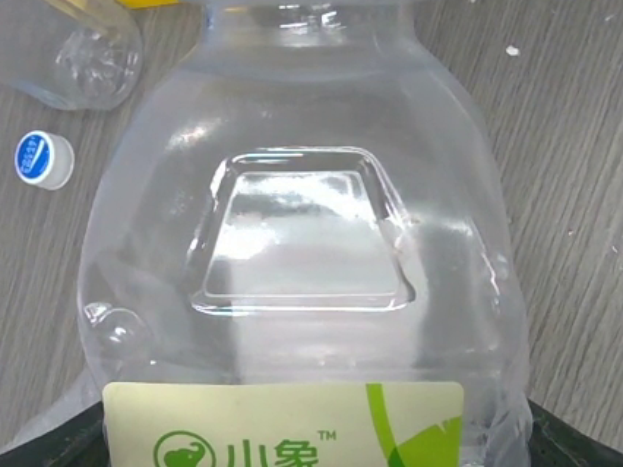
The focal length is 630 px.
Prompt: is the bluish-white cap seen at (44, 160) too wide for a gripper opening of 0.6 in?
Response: Yes

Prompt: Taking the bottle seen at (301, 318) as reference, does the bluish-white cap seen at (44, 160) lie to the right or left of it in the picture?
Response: Left

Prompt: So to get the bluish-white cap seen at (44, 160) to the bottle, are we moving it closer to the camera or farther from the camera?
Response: Closer

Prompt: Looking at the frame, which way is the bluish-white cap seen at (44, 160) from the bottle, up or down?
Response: Up

